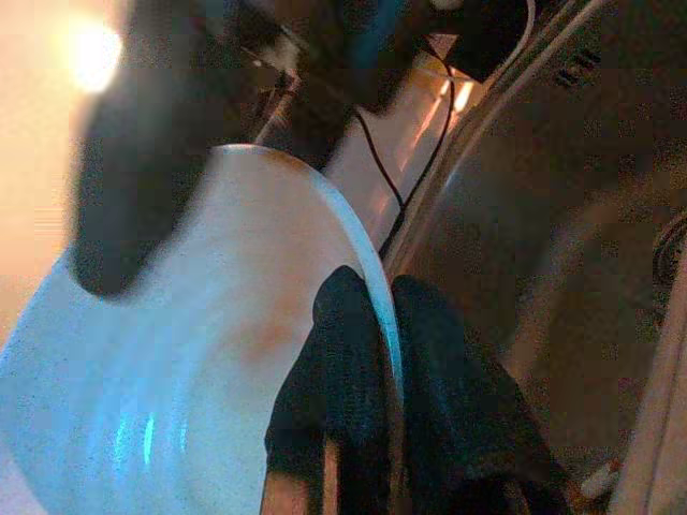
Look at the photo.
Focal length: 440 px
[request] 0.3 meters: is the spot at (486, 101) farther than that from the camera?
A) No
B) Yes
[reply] B)
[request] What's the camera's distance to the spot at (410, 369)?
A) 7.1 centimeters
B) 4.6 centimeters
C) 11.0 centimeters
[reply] A)
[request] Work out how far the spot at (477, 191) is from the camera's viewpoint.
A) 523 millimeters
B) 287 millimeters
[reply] A)
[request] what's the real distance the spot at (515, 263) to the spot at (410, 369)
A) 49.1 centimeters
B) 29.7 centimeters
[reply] A)
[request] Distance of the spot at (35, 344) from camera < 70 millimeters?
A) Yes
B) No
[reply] B)
